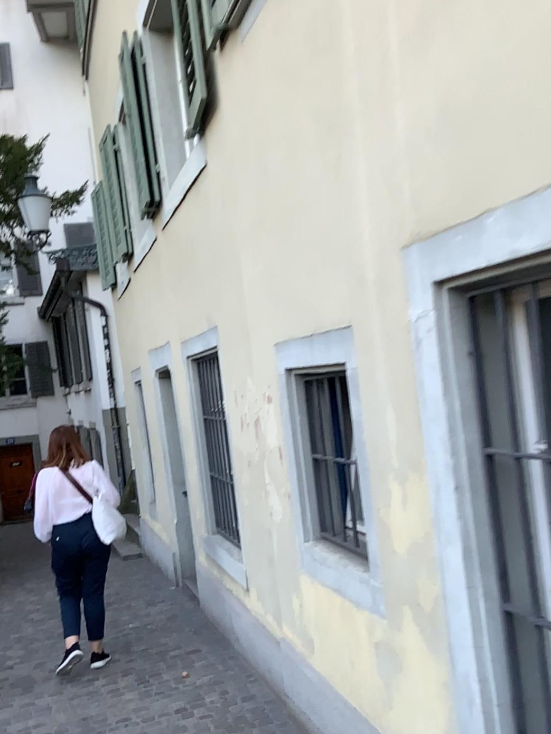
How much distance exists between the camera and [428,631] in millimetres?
2483

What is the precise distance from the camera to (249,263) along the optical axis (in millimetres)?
4092

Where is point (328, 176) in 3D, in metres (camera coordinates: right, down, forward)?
(0.18, -0.65, 2.92)

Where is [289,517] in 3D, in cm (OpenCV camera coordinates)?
(7, 72, 399)

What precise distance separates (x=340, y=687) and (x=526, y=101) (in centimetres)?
256

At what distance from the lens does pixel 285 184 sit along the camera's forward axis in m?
3.42

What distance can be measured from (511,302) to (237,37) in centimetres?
227

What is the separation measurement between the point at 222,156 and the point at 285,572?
7.11ft

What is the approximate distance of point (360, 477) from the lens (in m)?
2.96

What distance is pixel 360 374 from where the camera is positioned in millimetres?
2808

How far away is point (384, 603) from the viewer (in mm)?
2847

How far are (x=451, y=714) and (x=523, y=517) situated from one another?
645mm

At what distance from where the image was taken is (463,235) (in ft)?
6.66

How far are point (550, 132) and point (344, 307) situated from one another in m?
1.31

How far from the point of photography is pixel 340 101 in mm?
2744

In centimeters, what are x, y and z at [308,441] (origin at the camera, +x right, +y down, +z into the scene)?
(15, 33, 374)

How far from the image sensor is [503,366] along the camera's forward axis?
87.5 inches
